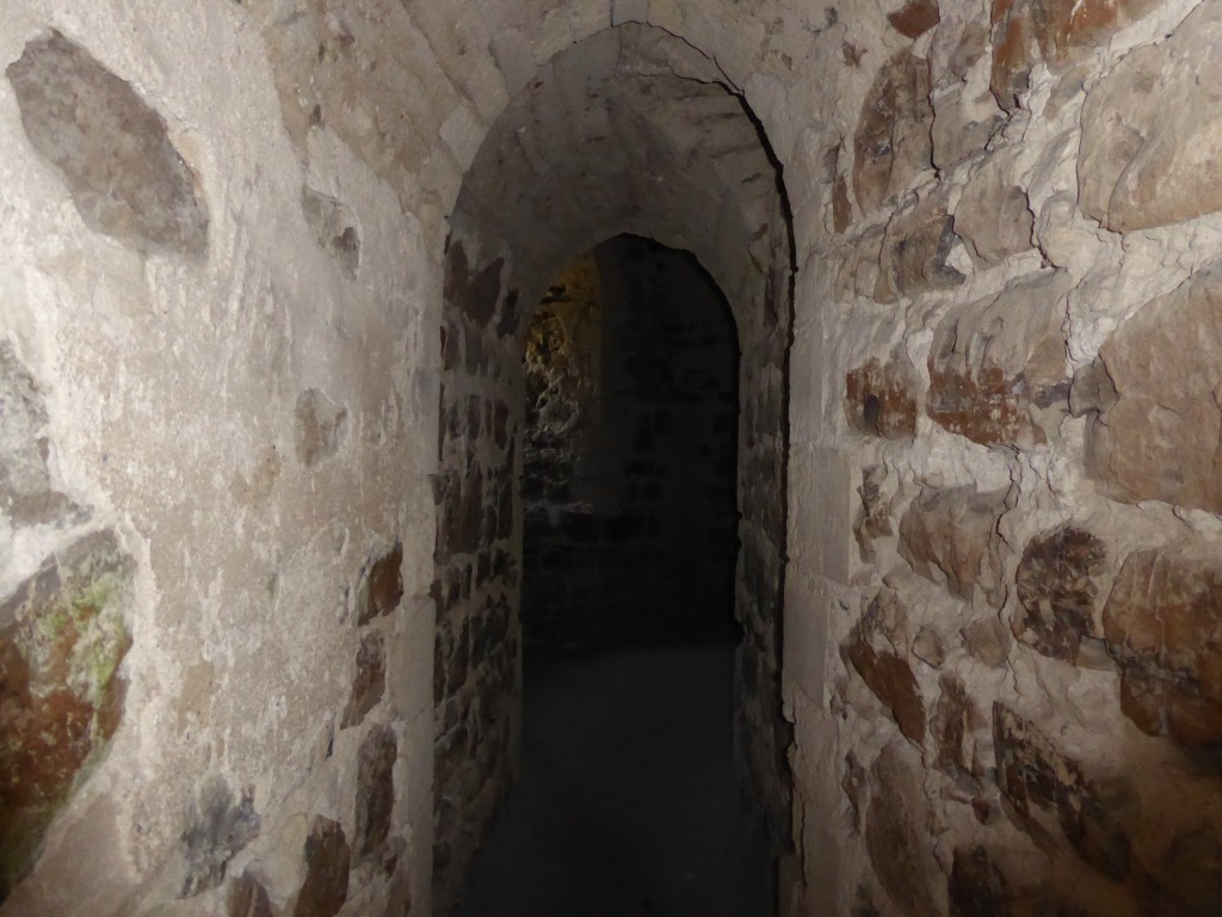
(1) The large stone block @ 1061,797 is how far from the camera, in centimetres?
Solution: It's about 117.0cm away.
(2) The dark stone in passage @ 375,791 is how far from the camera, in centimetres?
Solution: It's about 171.9cm away.
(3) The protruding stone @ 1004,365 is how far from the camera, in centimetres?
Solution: It's about 123.6cm away.
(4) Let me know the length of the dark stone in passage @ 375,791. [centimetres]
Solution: Probably 21.3cm.
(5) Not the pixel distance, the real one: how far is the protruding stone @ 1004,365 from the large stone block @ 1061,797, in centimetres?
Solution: Best guess: 48.3cm.
